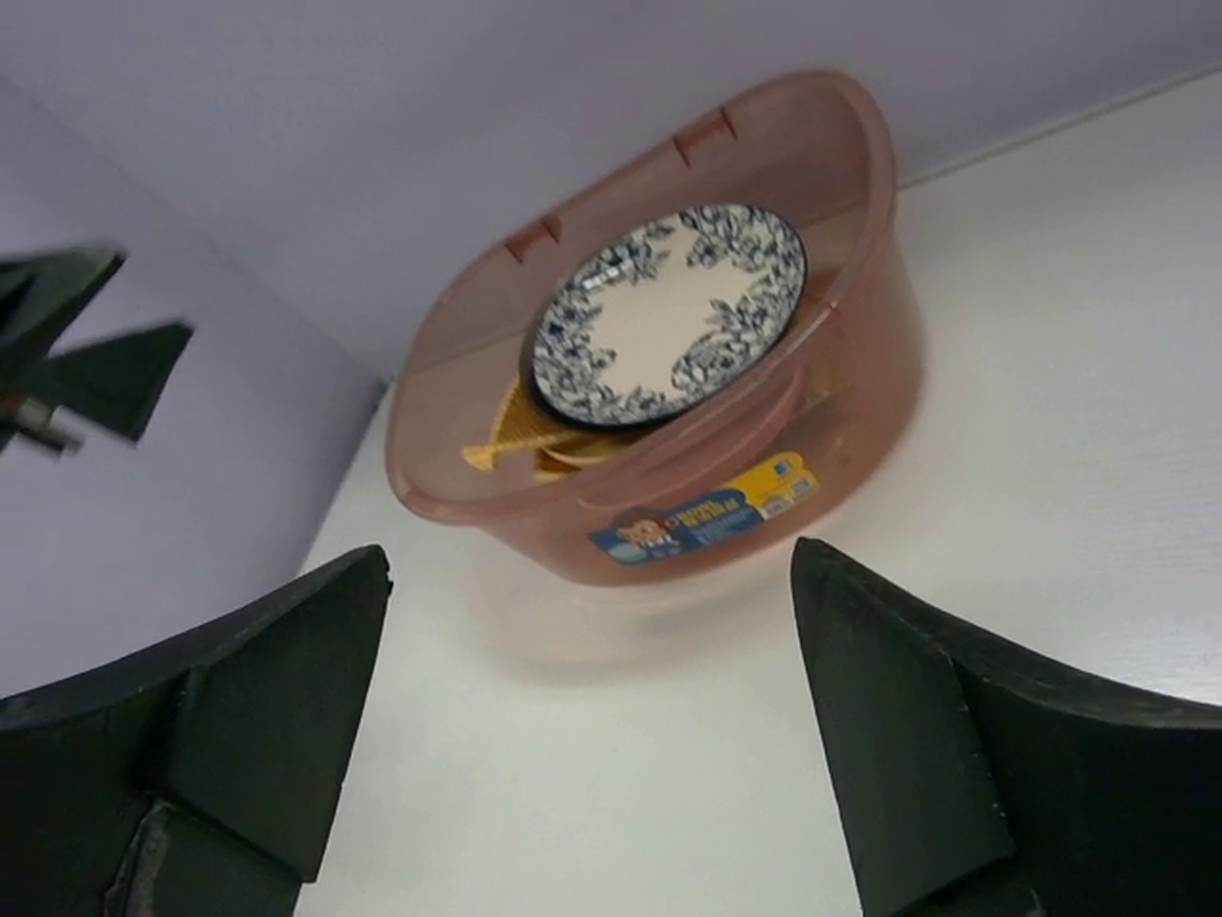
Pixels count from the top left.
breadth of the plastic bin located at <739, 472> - 31.1 centimeters.
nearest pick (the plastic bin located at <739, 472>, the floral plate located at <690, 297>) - The plastic bin.
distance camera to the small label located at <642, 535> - 47.4 centimeters.
